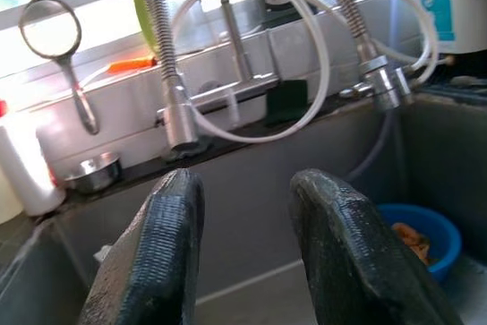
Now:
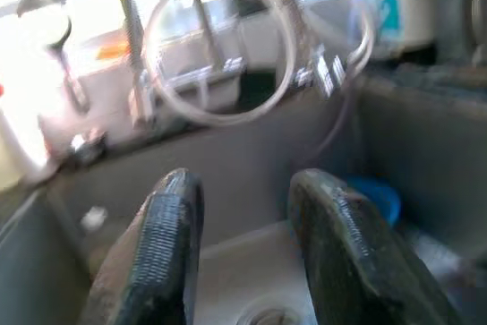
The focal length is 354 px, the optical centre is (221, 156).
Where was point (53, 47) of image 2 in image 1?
[60, 59]
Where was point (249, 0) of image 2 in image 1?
[278, 8]
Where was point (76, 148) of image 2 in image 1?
[85, 174]
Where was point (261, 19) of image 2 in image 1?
[293, 28]
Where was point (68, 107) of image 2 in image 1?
[76, 128]
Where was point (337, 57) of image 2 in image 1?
[399, 69]
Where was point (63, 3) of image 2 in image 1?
[72, 11]
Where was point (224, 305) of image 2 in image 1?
out of view
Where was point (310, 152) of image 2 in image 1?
[347, 175]
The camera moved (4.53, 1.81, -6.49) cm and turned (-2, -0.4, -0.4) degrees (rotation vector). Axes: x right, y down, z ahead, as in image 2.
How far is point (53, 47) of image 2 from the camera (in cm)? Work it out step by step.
In image 1: (60, 59)
Lens distortion: small
Corrected for the turn = (60, 59) rotated by (2, 0.4, 0.4) degrees = (62, 45)
Parallax in x = 62 - 53 = 9 px, too small to triangulate
Depth by eye ~ 56.3 cm
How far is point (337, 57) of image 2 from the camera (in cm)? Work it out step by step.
In image 1: (399, 69)
Lens distortion: small
Corrected for the turn = (399, 69) rotated by (2, 0.4, 0.4) degrees = (404, 57)
Parallax in x = 404 - 337 = 67 px
Pixels from centre = 404 - 221 = 183 px
Depth = (focal length * move right - pixels from centre * move ahead) / parallax = (354 * 4.53 - 183 * (-6.49)) / 67 = (1603.62 - (-1187.67)) / 67 = 2791.29 / 67 = 41.7 cm
